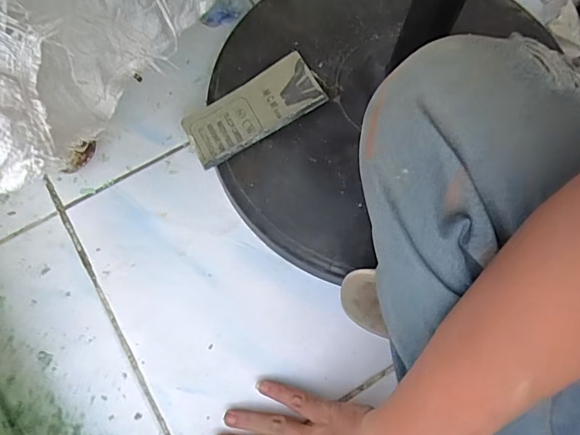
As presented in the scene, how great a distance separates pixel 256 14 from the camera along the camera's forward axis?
52.3 cm

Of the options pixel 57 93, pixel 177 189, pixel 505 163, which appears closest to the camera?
pixel 505 163

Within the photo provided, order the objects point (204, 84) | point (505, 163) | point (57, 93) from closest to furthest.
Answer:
point (505, 163) → point (57, 93) → point (204, 84)

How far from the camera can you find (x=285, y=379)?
0.42 meters

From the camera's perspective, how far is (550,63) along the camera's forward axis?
0.915 feet

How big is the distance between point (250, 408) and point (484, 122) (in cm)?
30.3

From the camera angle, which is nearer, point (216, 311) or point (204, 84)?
point (216, 311)

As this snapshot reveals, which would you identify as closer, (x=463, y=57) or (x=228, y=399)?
(x=463, y=57)

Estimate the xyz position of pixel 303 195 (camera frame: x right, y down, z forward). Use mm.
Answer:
(13, -20, 434)

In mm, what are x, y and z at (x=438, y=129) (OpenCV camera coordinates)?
(86, -51, 268)

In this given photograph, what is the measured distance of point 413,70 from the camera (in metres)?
0.28

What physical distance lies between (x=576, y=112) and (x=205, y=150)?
0.32 meters

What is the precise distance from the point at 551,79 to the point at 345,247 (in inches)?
8.33

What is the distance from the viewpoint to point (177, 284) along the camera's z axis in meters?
0.45

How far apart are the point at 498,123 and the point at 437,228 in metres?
0.07

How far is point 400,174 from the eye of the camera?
0.929 ft

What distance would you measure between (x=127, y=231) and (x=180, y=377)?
0.503 feet

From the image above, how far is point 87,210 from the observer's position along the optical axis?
0.48 meters

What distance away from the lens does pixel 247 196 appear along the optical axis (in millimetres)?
447

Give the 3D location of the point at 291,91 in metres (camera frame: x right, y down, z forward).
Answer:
(0.002, -0.126, 0.464)

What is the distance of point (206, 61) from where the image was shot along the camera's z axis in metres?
0.54

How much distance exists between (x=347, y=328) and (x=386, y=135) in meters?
0.21

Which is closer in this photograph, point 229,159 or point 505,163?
point 505,163
